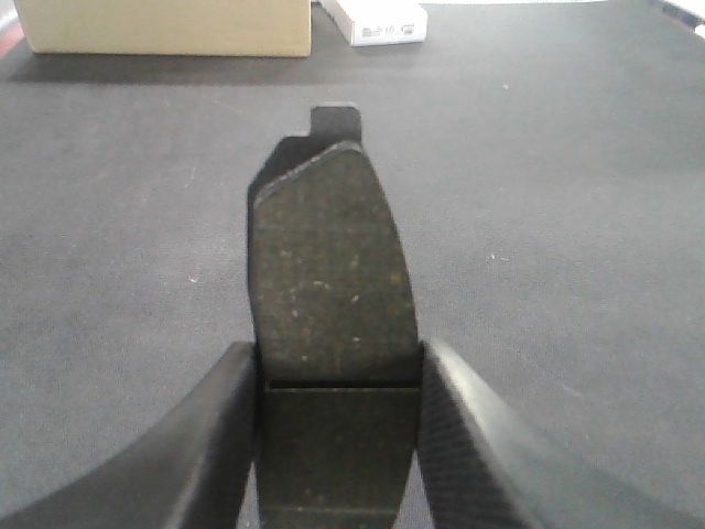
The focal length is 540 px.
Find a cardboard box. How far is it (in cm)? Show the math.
Pixel: (272, 28)
Edges: (23, 28), (310, 28)
Size in the image = 310 - 23 = 287 px
Physical size ≈ 45.0 cm
Distance from the camera = focal length * physical size / size in the image = 540 * 45.0 / 287 = 84.7 cm
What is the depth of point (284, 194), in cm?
11.2
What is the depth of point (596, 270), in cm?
50.6
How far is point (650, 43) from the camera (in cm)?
100.2
